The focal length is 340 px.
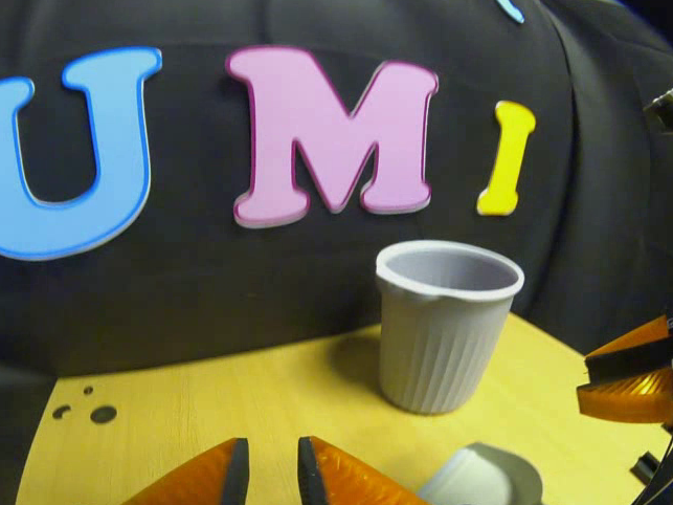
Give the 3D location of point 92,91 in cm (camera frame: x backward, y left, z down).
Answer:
(-28.7, 27.8, -24.2)

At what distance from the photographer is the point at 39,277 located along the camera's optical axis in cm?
34.5

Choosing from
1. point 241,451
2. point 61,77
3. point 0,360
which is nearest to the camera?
point 241,451

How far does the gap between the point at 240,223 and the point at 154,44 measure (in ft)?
1.033

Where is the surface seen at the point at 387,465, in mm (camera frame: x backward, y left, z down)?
(-377, -90, 328)

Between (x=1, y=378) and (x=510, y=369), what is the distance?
1017 millimetres

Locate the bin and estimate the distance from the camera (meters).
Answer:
[443, 332], 0.390 meters

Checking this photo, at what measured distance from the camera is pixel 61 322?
38.5 centimetres

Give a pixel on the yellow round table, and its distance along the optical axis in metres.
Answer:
(222, 399), 0.498 metres

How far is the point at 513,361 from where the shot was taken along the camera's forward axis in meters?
0.604

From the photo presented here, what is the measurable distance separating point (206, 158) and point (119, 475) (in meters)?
0.533

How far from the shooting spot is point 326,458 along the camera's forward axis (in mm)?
107

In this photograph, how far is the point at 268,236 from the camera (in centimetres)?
48.6

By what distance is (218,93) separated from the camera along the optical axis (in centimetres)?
37.0

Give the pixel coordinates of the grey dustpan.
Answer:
(484,484)

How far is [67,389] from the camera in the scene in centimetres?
44.2

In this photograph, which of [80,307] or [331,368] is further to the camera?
[331,368]

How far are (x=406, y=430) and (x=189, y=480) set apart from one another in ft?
1.496

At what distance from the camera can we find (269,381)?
0.551 meters
